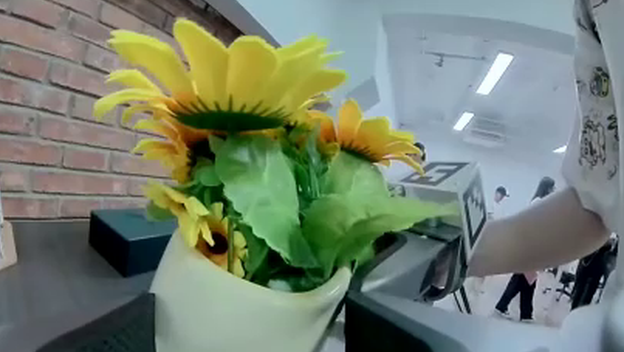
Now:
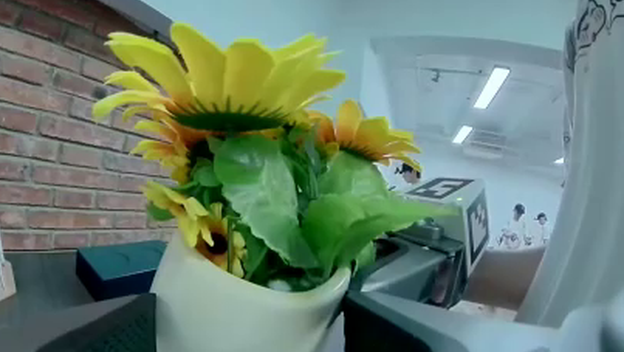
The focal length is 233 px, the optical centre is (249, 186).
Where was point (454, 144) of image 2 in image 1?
[454, 131]
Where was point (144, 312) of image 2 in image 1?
on the gripper
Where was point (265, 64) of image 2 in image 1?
moved
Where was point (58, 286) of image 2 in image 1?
[67, 254]
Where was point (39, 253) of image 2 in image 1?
[43, 222]
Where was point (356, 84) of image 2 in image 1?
[367, 60]
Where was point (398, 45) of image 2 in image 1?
[410, 24]
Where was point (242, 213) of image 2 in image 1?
moved
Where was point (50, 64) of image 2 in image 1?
[65, 7]
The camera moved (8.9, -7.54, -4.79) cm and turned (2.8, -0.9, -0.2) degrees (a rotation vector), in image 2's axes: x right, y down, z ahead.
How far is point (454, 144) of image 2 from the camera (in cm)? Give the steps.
Same point in image 1: (454, 131)
Lens distortion: too large to triangulate
Estimated depth ≈ 426.0 cm
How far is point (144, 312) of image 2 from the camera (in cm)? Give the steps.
Same point in image 1: it moves with the camera, so can't triangulate
Estimated depth ≈ 7.0 cm
